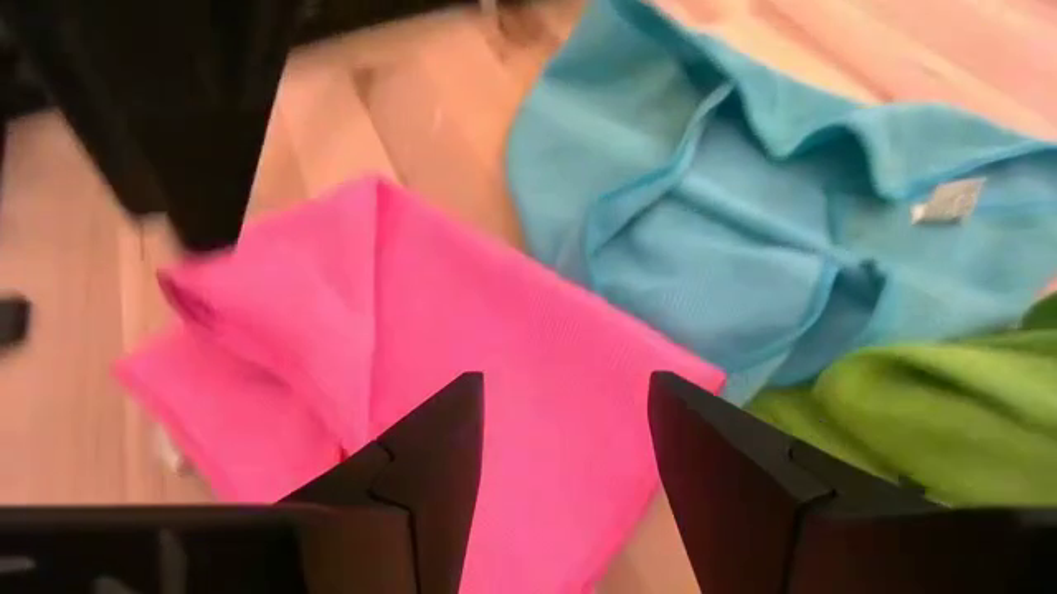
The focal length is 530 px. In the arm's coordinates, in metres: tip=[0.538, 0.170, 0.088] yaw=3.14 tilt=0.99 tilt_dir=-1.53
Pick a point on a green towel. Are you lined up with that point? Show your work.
Green towel: at (933, 413)
Going straight down, the gripper lands at: (573, 500)
Gap right in the picture ≈ 0.109 m
Gap up in the picture ≈ 0.016 m
Picture right, in the arm's axes = (cos(yaw), sin(yaw)) = (cos(3.14), sin(3.14)) = (-1.000, 0.002)
Picture up, in the arm's axes = (-sin(yaw), cos(yaw)) = (-0.002, -1.000)
Move = gap right × picture right + gap up × picture up = 0.109 × (-1.000, 0.002) + 0.016 × (-0.002, -1.000) = (-0.109, -0.016) m
New position = tip + move = (0.538, 0.170) + (-0.109, -0.016) = (0.429, 0.154) m
Distance to move = √((-0.109)² + (-0.016)²) = 0.110 m
Lined up (within 0.02 m)? 0.110 ≥ 0.02, so no
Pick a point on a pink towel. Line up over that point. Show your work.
Pink towel: at (360, 302)
Going straight down, the gripper lands at: (573, 500)
Gap right in the picture ≈ -0.083 m
Gap up in the picture ≈ 0.078 m
Picture right, in the arm's axes = (cos(yaw), sin(yaw)) = (cos(3.14), sin(3.14)) = (-1.000, 0.002)
Picture up, in the arm's axes = (-sin(yaw), cos(yaw)) = (-0.002, -1.000)
Move = gap right × picture right + gap up × picture up = -0.083 × (-1.000, 0.002) + 0.078 × (-0.002, -1.000) = (0.083, -0.078) m
New position = tip + move = (0.538, 0.170) + (0.083, -0.078) = (0.621, 0.092) m
Distance to move = √(0.083² + (-0.078)²) = 0.114 m
Lined up to begin with (within 0.02 m)? 0.114 ≥ 0.02, so no
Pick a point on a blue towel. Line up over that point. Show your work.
Blue towel: at (717, 187)
Going straight down, the gripper lands at: (573, 500)
Gap right in the picture ≈ 0.073 m
Gap up in the picture ≈ 0.135 m
Picture right, in the arm's axes = (cos(yaw), sin(yaw)) = (cos(3.14), sin(3.14)) = (-1.000, 0.002)
Picture up, in the arm's axes = (-sin(yaw), cos(yaw)) = (-0.002, -1.000)
Move = gap right × picture right + gap up × picture up = 0.073 × (-1.000, 0.002) + 0.135 × (-0.002, -1.000) = (-0.073, -0.135) m
New position = tip + move = (0.538, 0.170) + (-0.073, -0.135) = (0.465, 0.035) m
Distance to move = √((-0.073)² + (-0.135)²) = 0.153 m
Lined up to begin with (within 0.02 m)? 0.153 ≥ 0.02, so no
